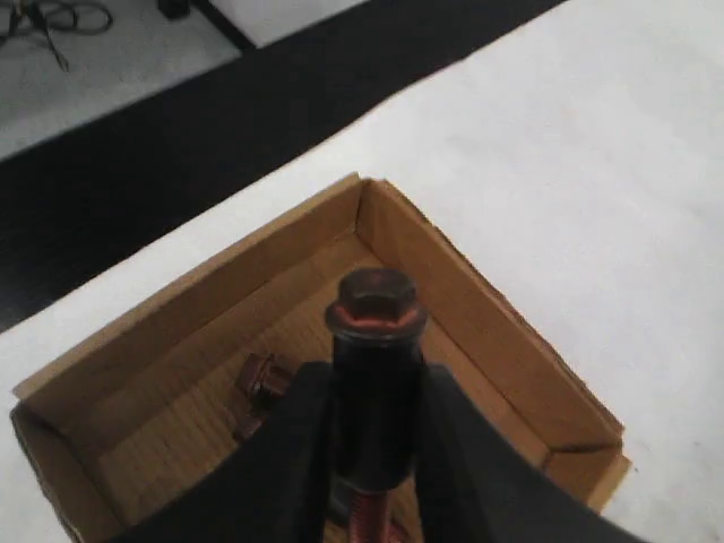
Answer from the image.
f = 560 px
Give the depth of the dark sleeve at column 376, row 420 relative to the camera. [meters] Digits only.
0.106

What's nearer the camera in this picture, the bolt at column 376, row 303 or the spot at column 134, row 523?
bolt at column 376, row 303

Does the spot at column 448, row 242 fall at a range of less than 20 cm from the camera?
no

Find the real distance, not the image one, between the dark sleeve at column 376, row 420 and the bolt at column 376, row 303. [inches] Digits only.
0.9

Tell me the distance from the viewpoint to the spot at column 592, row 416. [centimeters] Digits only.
21.9

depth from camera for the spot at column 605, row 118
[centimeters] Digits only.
35.1

